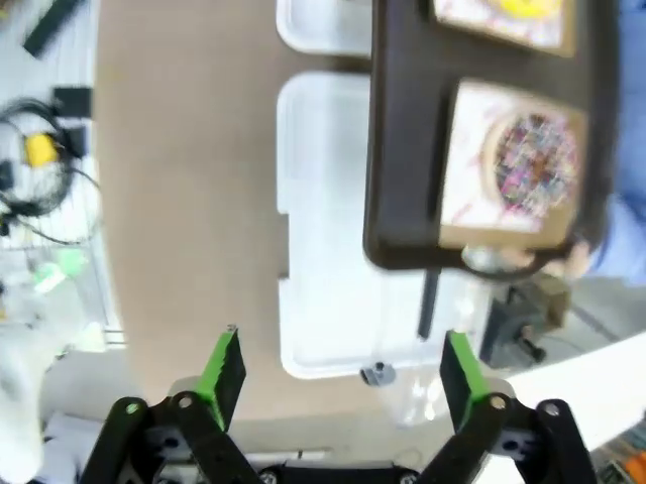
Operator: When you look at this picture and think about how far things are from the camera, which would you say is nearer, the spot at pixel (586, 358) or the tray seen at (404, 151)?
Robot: The tray seen at (404, 151).
